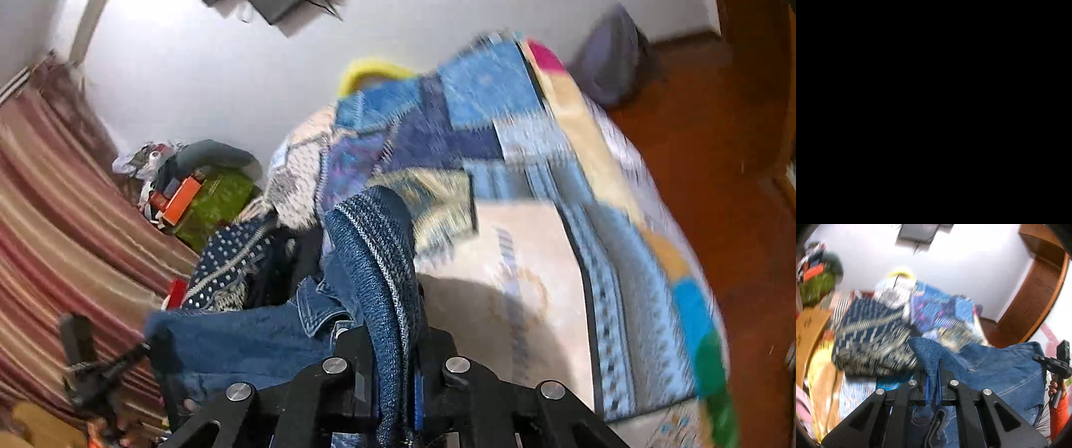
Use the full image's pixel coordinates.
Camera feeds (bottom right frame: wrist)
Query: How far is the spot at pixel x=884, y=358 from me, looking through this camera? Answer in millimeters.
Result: 209 mm.
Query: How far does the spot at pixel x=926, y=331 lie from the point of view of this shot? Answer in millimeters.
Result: 422 mm.
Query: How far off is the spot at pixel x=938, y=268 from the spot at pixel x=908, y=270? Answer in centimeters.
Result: 38.4 cm.
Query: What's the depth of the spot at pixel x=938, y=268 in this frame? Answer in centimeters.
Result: 116.6 cm.
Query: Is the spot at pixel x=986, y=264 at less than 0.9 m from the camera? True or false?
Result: False.
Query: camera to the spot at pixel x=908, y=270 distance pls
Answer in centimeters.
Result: 111.1 cm.
